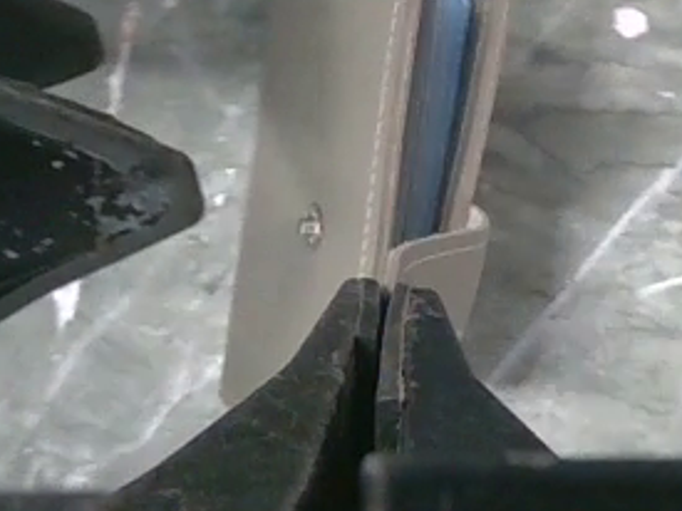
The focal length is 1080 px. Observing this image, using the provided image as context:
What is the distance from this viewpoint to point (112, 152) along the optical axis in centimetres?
16.6

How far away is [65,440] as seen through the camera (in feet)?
0.990

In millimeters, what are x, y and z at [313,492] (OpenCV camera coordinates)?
(-2, 18, 83)

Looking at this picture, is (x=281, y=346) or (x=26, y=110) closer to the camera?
(x=26, y=110)

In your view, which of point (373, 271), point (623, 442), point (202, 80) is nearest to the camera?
point (373, 271)

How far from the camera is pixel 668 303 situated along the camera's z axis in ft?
0.755

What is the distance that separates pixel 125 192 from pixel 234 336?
67 mm

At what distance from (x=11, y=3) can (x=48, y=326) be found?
9.8 centimetres

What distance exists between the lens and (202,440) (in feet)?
0.312

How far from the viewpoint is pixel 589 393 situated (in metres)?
0.241

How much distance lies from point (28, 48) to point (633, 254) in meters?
0.138

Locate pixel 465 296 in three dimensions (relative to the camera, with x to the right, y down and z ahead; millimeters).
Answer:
(25, 8, 217)

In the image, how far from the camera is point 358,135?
0.191 metres

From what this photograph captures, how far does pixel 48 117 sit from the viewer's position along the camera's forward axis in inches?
6.27

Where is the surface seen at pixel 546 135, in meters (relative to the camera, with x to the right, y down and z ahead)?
(0.046, -0.027, 0.234)

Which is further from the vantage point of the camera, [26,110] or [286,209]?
[286,209]

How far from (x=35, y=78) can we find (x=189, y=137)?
43 millimetres

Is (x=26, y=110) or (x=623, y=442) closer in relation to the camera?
(x=26, y=110)

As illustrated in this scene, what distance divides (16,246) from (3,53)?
3.28 inches

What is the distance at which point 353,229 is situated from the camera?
0.193 metres

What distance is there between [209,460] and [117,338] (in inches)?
8.06

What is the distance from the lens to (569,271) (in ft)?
0.779

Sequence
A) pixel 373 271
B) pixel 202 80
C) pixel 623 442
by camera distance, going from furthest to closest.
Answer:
pixel 202 80 → pixel 623 442 → pixel 373 271
